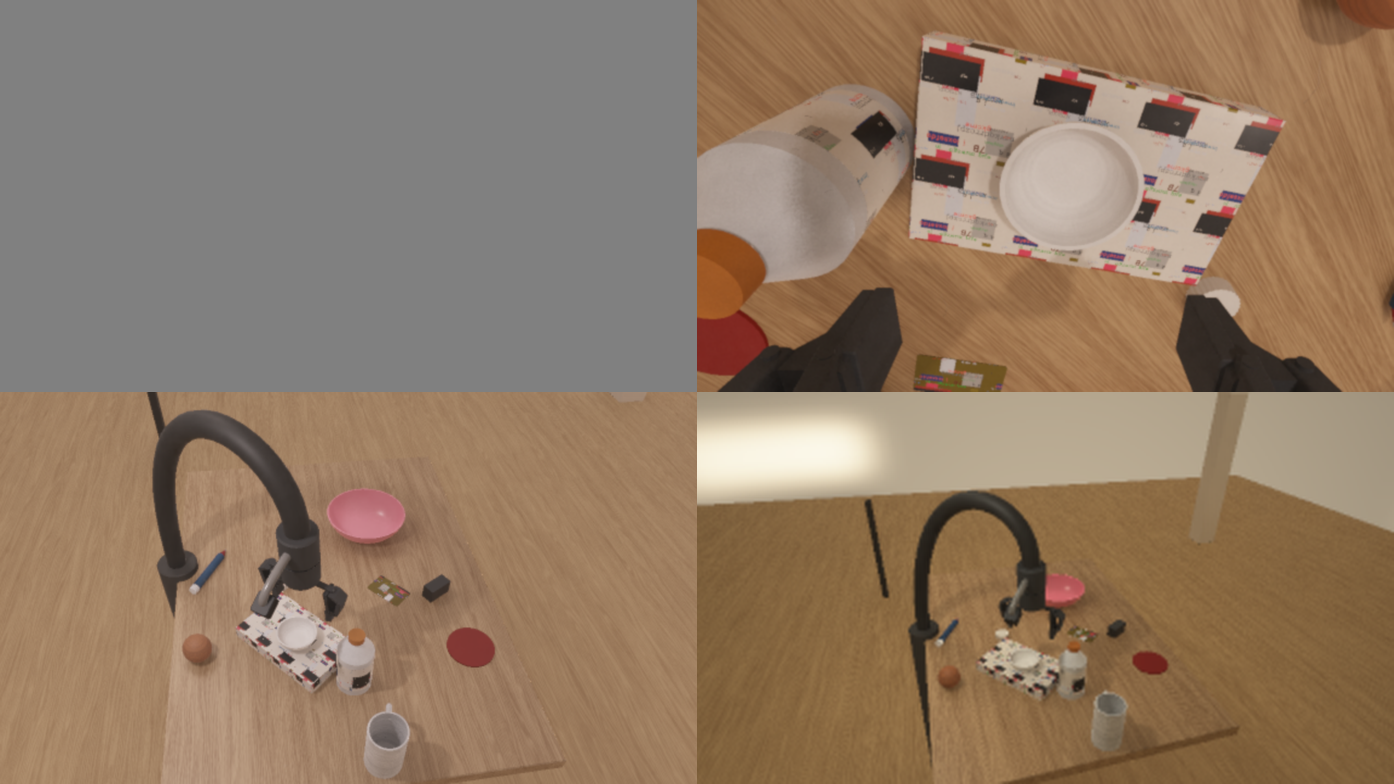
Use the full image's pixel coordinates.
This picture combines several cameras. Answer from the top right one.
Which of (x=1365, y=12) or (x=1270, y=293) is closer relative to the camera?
(x=1365, y=12)

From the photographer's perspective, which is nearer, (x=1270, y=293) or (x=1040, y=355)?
(x=1270, y=293)

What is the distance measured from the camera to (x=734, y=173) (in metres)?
0.146

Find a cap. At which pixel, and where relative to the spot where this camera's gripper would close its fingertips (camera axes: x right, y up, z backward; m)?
(1218, 291), offset (0.141, -0.032, -0.168)

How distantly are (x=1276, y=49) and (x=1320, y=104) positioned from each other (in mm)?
52

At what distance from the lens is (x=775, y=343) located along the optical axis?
34.8 cm

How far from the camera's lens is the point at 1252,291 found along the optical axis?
1.080ft

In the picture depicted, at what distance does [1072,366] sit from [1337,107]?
0.992 ft

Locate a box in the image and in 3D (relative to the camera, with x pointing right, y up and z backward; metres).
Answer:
(1036, 91), at (-0.005, 0.058, -0.214)

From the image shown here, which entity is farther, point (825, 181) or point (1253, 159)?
point (1253, 159)

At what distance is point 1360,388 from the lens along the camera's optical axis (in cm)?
39.8

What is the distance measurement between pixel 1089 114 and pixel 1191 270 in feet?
0.466

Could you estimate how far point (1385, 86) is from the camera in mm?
246

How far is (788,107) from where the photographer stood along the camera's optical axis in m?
0.245

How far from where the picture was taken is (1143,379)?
38.4cm

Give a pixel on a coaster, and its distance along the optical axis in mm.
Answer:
[728, 343], 341 mm

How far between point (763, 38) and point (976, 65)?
0.131 metres

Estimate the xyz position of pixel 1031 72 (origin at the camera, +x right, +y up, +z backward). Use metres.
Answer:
(-0.007, 0.067, -0.209)

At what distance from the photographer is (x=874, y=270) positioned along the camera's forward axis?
12.20 inches

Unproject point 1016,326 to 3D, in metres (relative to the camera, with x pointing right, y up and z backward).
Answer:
(-0.027, -0.116, -0.344)

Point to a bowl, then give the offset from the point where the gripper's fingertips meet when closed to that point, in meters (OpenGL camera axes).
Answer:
(1071, 185), offset (0.019, 0.051, -0.099)

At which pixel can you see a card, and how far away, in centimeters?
[957,374], 37.3 centimeters

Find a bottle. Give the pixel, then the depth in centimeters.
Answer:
(795, 192), 15.1 centimeters
